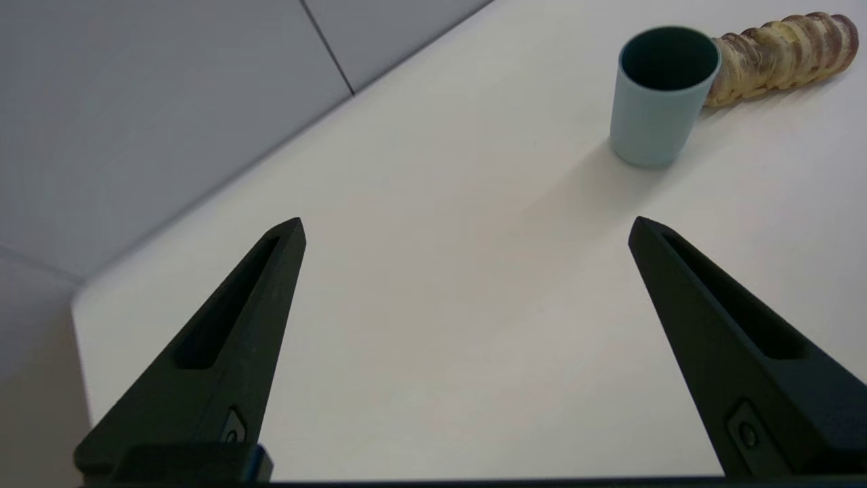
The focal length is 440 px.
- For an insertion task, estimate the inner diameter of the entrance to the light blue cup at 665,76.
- 68 millimeters
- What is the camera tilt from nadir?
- 31°
